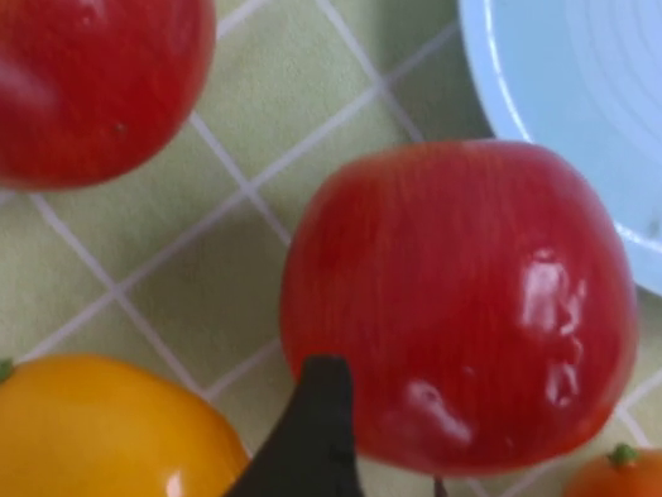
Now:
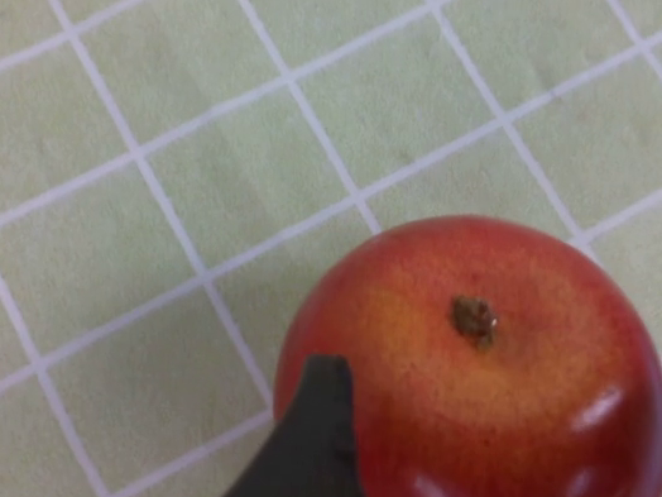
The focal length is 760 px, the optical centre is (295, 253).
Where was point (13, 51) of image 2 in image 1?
out of view
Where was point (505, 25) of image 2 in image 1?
out of view
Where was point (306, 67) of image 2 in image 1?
out of view
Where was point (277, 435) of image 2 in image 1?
on the gripper
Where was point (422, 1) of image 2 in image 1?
out of view
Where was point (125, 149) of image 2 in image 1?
out of view
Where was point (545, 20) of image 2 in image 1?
out of view
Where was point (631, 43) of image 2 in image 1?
out of view
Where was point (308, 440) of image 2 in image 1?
on the gripper
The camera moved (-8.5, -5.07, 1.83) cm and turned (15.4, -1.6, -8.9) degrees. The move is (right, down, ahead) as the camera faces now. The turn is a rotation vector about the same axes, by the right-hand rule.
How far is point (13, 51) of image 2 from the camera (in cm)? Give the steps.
Match in image 1: out of view, so can't triangulate
Estimated depth ≈ 22.2 cm
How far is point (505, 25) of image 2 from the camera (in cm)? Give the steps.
Match in image 1: out of view, so can't triangulate
Estimated depth ≈ 22.9 cm
